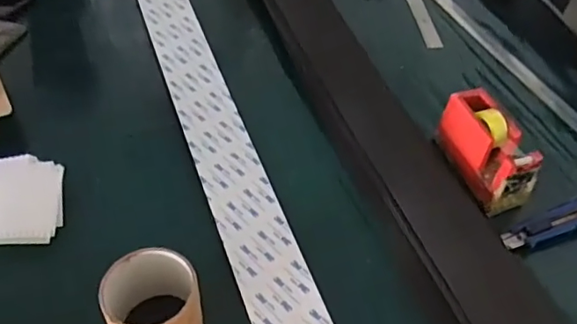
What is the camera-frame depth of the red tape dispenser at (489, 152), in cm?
66.8
